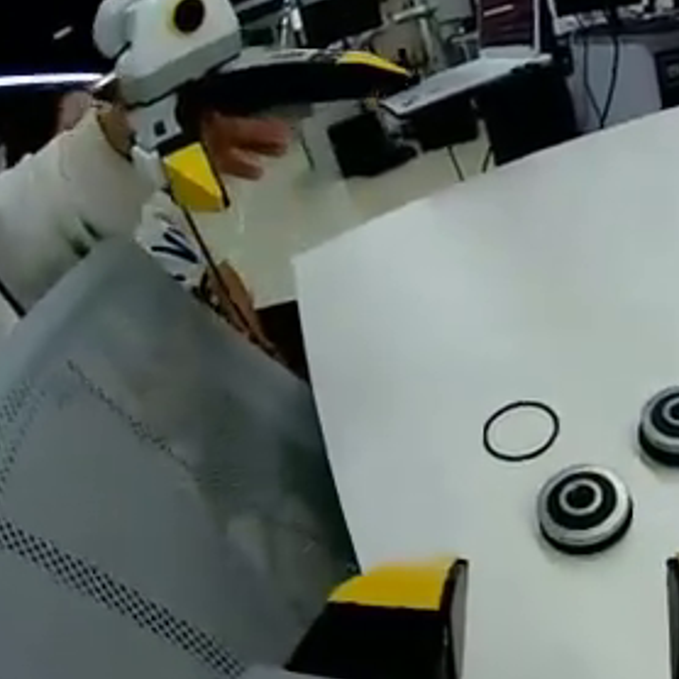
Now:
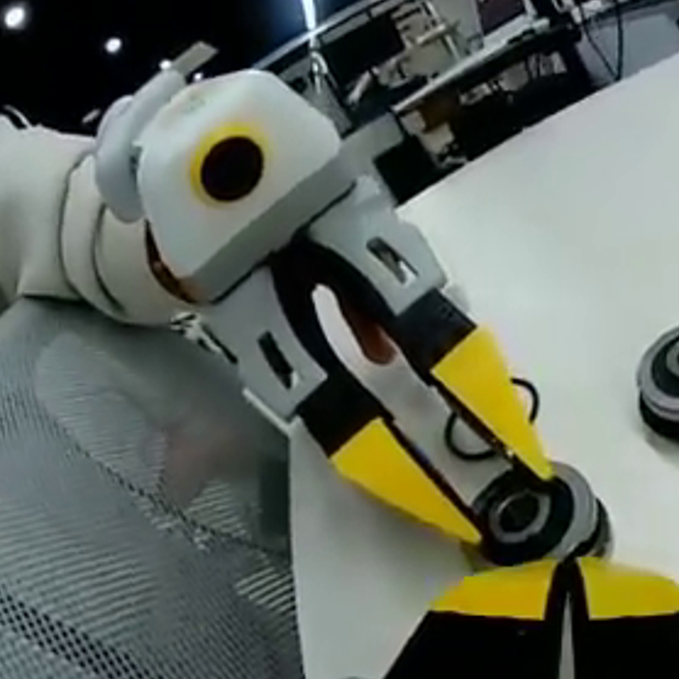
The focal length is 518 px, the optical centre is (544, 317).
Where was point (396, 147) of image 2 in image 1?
[351, 120]
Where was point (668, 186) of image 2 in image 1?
[652, 260]
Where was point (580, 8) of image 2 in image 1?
[561, 21]
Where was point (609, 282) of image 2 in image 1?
[607, 337]
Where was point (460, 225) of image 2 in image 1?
[462, 249]
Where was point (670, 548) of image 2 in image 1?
[658, 530]
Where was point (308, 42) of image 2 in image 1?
out of view
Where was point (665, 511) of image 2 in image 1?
[654, 507]
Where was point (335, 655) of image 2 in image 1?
hidden
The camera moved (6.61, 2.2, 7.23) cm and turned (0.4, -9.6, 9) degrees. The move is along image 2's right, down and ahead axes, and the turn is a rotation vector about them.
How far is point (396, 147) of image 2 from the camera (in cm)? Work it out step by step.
In image 1: (351, 120)
Lens distortion: too large to triangulate
Depth: about 366.3 cm
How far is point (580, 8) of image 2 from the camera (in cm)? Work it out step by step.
In image 1: (561, 21)
Lens distortion: too large to triangulate
Depth: about 241.5 cm
